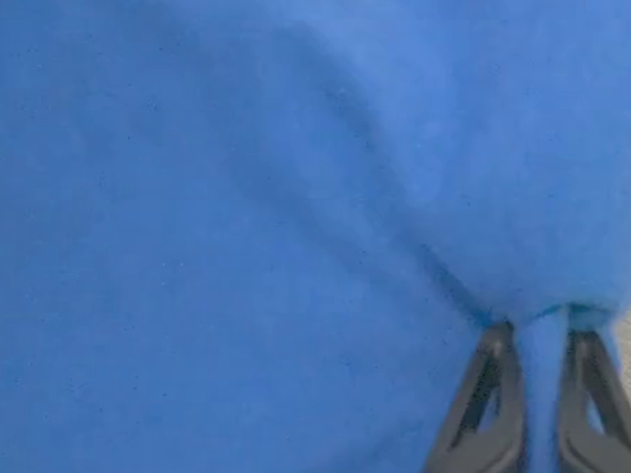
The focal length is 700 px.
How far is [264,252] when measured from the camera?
159 millimetres

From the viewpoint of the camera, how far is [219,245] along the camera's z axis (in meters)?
0.163

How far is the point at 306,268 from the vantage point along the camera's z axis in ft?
0.505

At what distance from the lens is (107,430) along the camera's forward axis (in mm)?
158

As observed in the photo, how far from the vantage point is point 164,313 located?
0.535 ft

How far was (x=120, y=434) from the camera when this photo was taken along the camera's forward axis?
15.7 centimetres

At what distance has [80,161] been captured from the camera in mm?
171

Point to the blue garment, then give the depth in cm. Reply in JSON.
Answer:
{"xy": [137, 216], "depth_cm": 16.8}

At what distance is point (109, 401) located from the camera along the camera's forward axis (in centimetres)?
15.9
